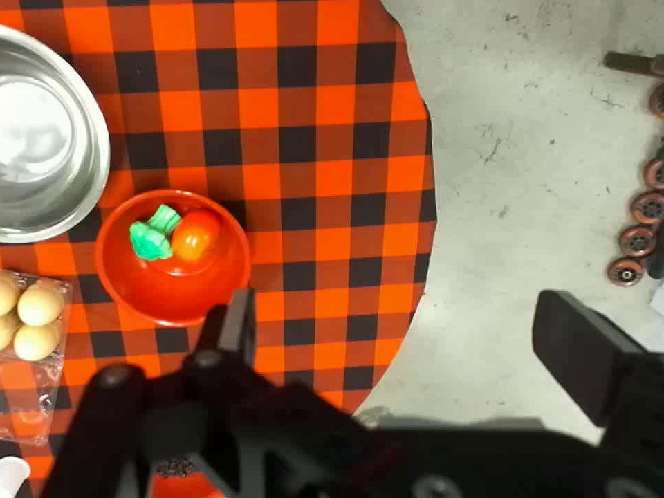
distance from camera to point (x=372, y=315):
64 cm.
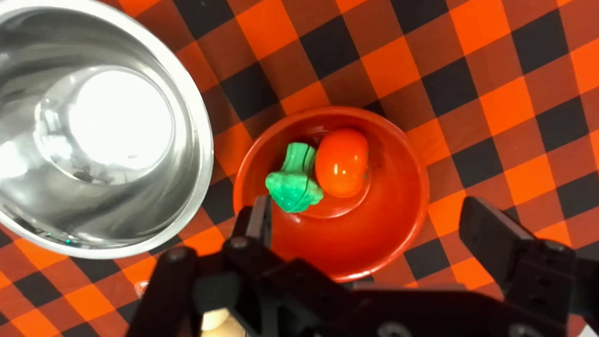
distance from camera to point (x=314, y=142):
32 cm.
